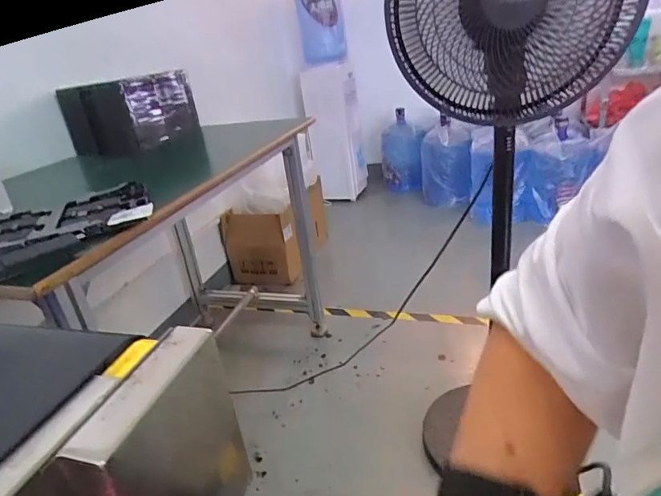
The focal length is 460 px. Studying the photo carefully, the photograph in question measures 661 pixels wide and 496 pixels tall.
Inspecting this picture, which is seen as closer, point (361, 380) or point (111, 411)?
point (111, 411)

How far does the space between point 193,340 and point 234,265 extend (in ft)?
5.344

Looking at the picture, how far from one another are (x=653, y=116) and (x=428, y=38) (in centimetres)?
58.9

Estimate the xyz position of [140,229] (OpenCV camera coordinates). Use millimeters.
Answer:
(-266, -26, 642)

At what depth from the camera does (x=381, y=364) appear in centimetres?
148.5

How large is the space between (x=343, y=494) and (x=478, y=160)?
1.588 m

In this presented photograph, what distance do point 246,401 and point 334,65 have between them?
1.503 m

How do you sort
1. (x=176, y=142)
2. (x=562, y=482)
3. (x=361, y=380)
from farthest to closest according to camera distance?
(x=361, y=380) → (x=176, y=142) → (x=562, y=482)

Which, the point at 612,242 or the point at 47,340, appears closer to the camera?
the point at 612,242

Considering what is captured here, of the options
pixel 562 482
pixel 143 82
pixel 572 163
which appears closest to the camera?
pixel 562 482

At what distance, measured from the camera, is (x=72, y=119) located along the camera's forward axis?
1.175m

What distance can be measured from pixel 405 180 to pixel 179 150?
1.550 m

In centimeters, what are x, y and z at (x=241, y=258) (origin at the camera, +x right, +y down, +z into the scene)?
(-37.3, 4.2, 191.1)

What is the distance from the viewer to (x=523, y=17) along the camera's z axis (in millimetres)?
671

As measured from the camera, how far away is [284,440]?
1.249 meters

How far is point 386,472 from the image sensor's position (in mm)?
1132

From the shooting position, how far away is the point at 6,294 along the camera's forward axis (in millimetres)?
525

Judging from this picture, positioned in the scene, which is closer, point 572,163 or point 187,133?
point 187,133

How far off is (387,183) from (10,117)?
1824 mm

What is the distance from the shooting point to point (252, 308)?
176.3 cm

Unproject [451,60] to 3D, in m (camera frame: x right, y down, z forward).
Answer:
(0.191, -0.296, 0.724)

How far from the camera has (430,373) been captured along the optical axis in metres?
1.453

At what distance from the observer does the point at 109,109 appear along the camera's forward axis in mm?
1103
